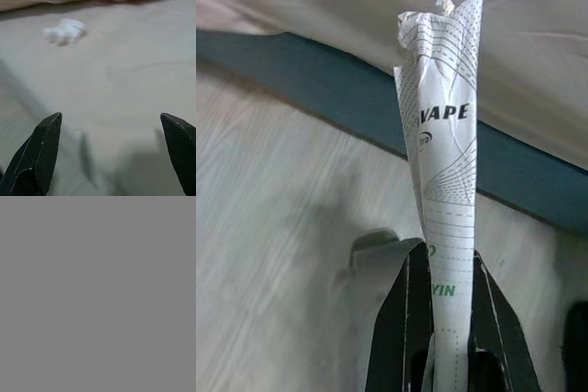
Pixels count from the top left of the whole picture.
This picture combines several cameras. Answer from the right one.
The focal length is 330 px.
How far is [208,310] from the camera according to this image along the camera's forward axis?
44.5 centimetres

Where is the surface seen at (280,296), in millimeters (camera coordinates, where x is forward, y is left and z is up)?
(455, 149, -134)

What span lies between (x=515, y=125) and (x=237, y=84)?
0.41 metres

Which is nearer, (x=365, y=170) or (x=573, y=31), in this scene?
(x=573, y=31)

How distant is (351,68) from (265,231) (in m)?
0.27

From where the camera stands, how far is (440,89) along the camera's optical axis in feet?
0.23

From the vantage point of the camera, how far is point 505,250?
20.11 inches

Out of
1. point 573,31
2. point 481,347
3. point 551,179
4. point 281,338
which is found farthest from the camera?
point 281,338

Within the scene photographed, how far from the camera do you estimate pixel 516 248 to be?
514mm

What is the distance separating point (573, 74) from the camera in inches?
7.43

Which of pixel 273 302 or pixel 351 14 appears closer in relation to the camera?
pixel 351 14

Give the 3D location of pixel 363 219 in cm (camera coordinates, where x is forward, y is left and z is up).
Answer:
(48.3, 4.1, -3.3)

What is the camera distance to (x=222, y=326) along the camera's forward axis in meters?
0.44

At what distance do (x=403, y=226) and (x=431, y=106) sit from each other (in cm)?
42.2

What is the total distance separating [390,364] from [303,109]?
486 mm

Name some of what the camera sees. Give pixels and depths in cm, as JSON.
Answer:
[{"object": "rolled printed paper wrapper", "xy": [447, 163], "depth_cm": 6.8}, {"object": "wooden floor", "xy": [250, 211], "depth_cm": 47.0}]

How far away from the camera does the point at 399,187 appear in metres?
0.50

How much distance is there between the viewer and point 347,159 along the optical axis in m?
0.50
